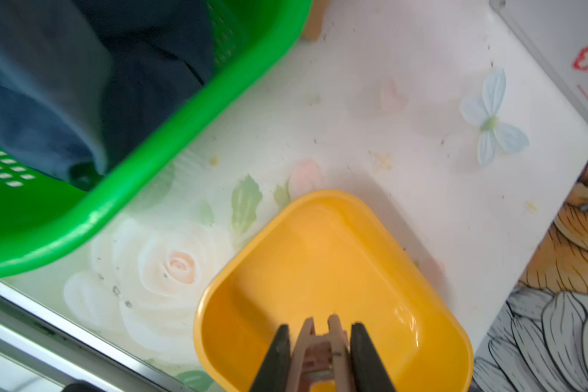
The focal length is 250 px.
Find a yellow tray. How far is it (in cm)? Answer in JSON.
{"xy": [325, 262], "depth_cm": 26.8}
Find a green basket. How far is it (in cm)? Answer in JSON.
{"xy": [32, 218], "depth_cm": 14.7}
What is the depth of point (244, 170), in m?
0.248
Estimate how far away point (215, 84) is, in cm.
14.7
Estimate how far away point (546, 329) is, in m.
0.336
